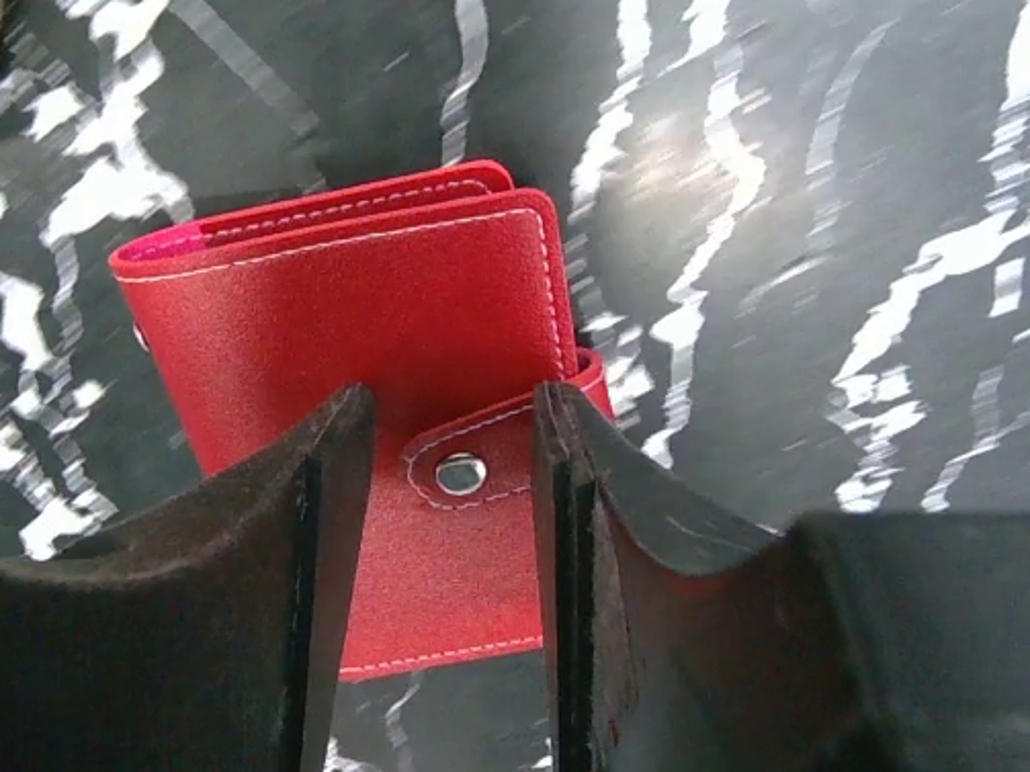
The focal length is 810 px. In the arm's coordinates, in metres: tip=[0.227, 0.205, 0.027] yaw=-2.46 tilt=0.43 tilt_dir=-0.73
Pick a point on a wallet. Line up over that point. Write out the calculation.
Wallet: at (408, 287)
Going straight down, the gripper lands at: (451, 397)
Error right in the image ≈ -0.007 m
Error up in the image ≈ 0.022 m
Image right, in the arm's axes = (cos(yaw), sin(yaw)) = (cos(-2.46), sin(-2.46)) = (-0.777, -0.630)
Image up, in the arm's axes = (-sin(yaw), cos(yaw)) = (0.630, -0.777)
Move = error right · image right + error up · image up = -0.007 · (-0.777, -0.630) + 0.022 · (0.630, -0.777) = (0.019, -0.013) m
Target = tip + move = (0.227, 0.205) + (0.019, -0.013) = (0.246, 0.192) m
Distance to move = √(0.019² + (-0.013)²) = 0.023 m
Lined up before moving (within 0.02 m)? 0.023 ≥ 0.02, so no
